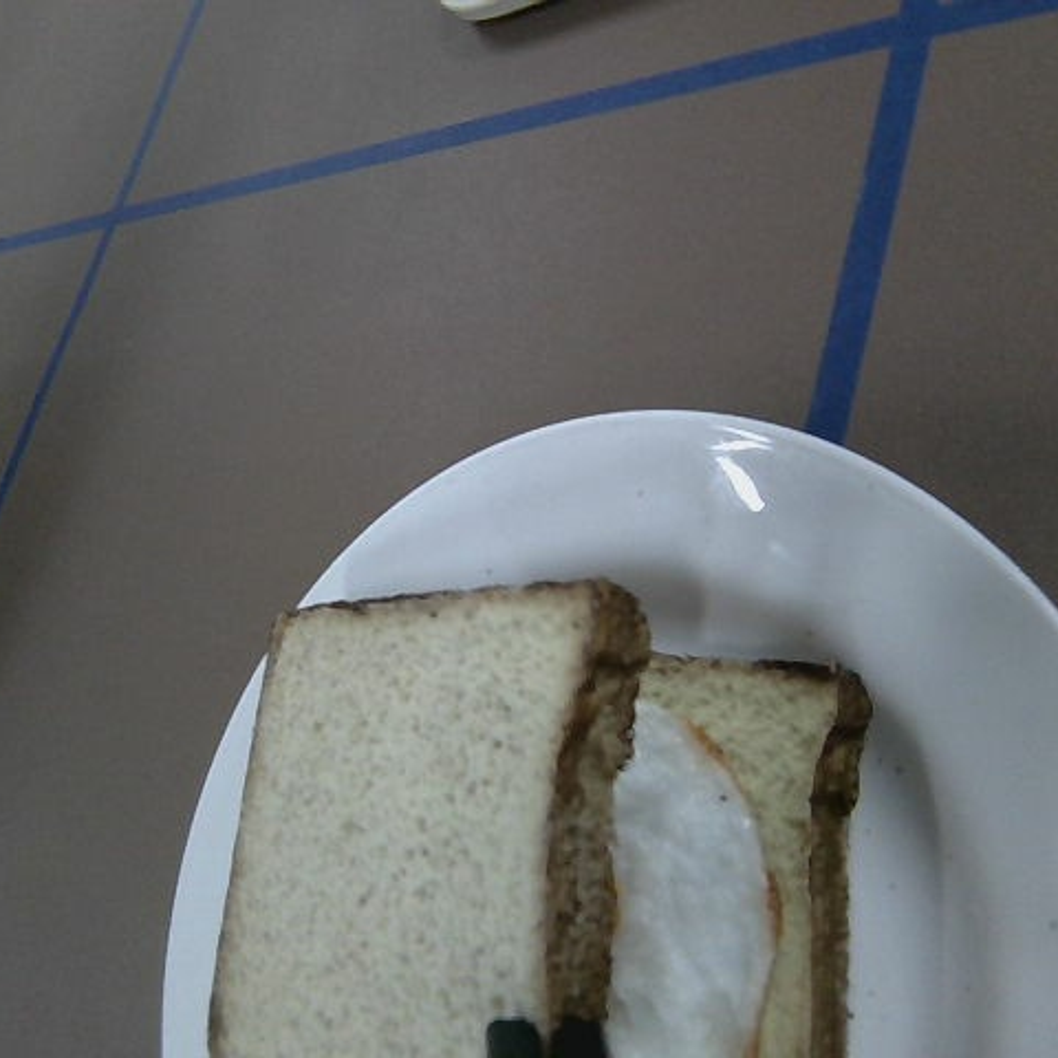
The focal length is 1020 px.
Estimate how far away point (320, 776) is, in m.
0.159
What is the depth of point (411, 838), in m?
0.148
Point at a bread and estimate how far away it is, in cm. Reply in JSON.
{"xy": [422, 893], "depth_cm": 14.5}
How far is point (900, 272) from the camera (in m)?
0.242
